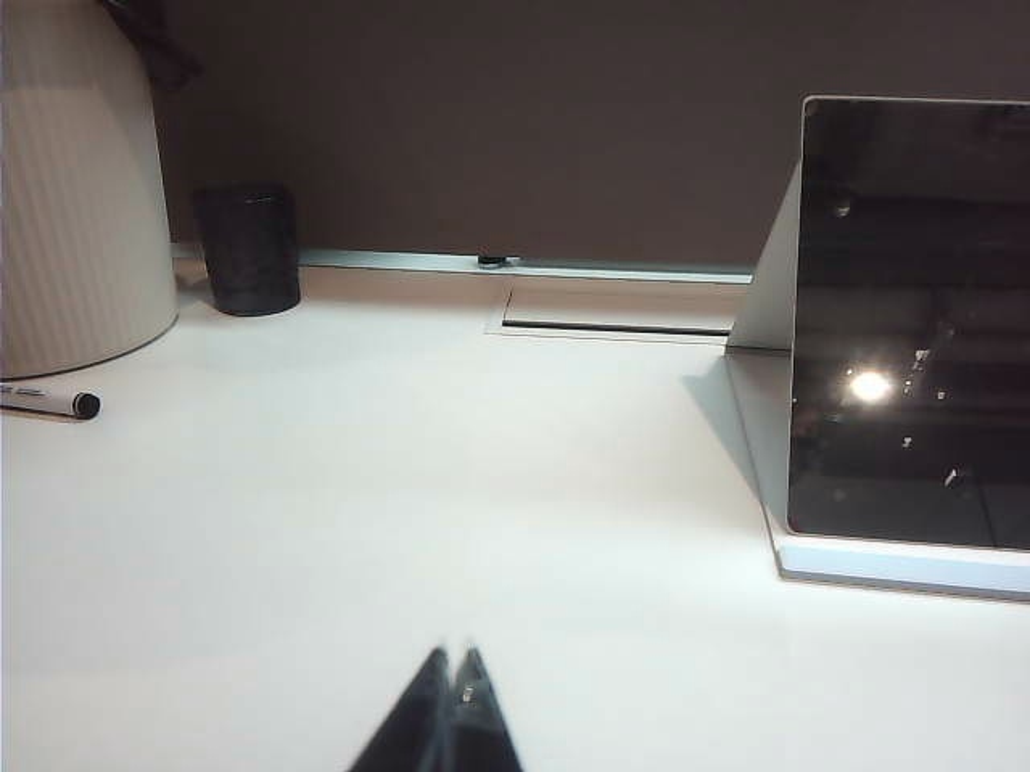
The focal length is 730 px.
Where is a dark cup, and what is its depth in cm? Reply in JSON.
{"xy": [250, 248], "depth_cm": 61.5}
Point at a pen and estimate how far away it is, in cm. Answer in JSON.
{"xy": [53, 406], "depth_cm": 47.1}
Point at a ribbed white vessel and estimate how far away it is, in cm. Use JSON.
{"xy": [71, 179], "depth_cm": 48.3}
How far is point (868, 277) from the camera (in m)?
0.383
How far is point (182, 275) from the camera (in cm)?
73.0
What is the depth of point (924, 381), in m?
0.380
